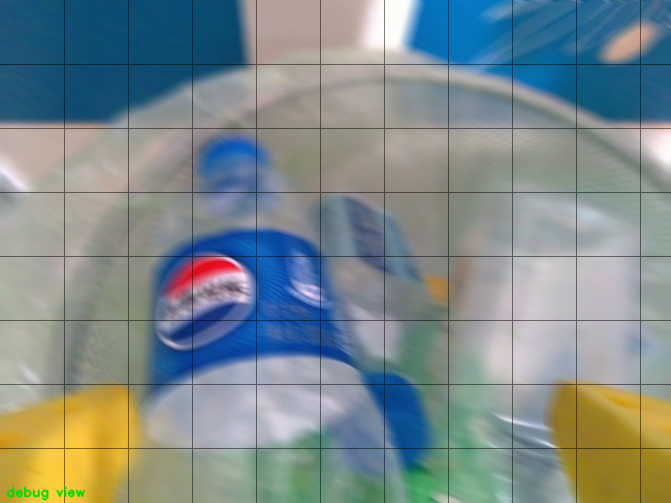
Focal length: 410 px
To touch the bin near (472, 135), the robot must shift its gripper 68 mm right, 34 mm up and 149 mm forward.
